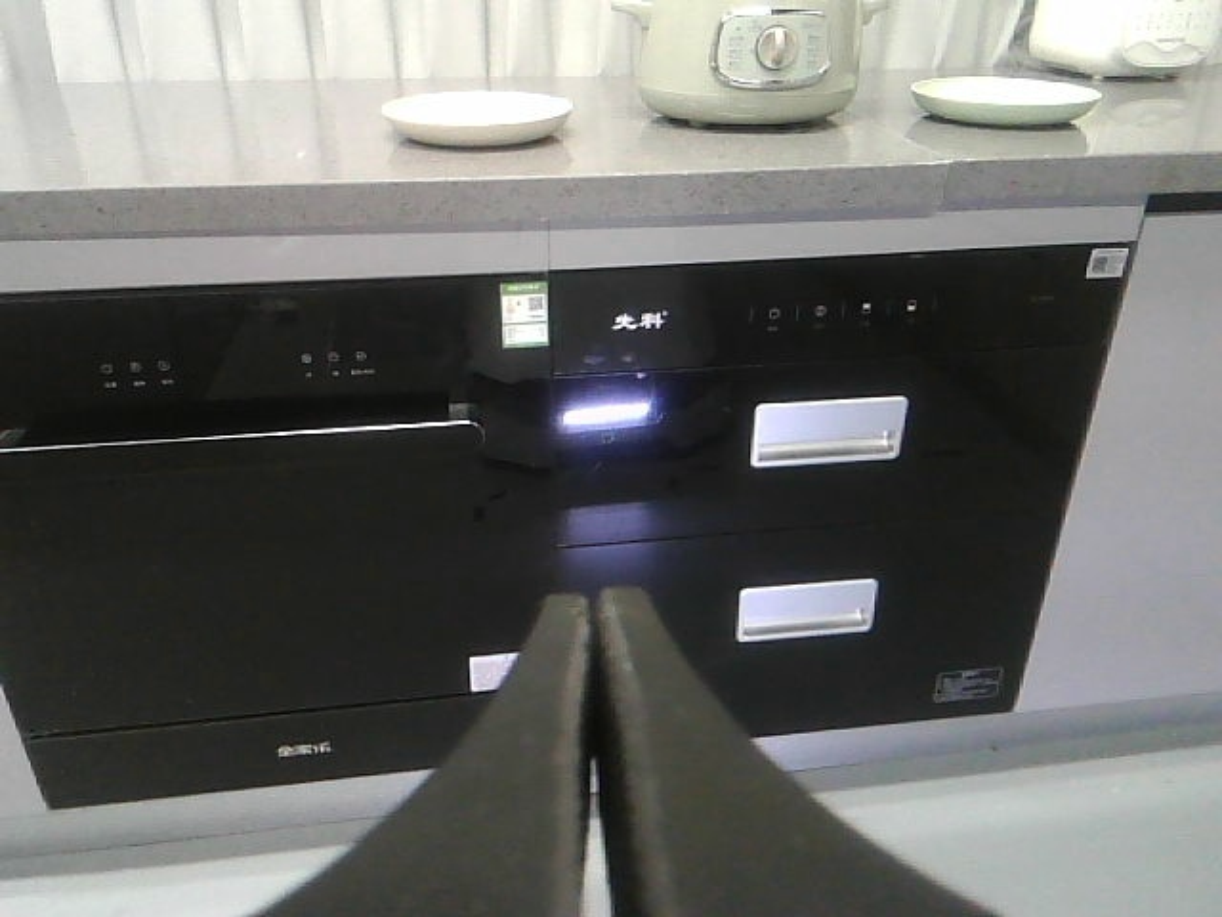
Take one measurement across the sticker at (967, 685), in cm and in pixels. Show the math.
Actual span ≈ 8.4 cm
Edges: (937, 688), (1002, 682)
Span in the image = √((1002 - 937)² + (688 - 682)²) = 65 px
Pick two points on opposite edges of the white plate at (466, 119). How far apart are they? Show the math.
Actual span ≈ 16.9 cm
Edges: (388, 119), (564, 119)
Span in the image = 564 - 388 = 176 px
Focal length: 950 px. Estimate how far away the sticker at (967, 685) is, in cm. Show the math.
Distance from the camera = focal length × actual span / span in the image = 950 × 8.4 / 65 = 122.8 cm
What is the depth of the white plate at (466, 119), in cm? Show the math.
Distance from the camera = focal length × actual span / span in the image = 950 × 16.9 / 176 = 91.2 cm
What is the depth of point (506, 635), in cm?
106.0
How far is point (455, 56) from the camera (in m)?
1.367
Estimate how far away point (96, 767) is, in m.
1.060
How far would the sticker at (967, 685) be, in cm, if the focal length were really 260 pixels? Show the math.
Distance from the camera = focal length × actual span / span in the image = 260 × 8.4 / 65 = 33.6 cm
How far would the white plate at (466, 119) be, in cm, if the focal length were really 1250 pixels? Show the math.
Distance from the camera = focal length × actual span / span in the image = 1250 × 16.9 / 176 = 120.0 cm
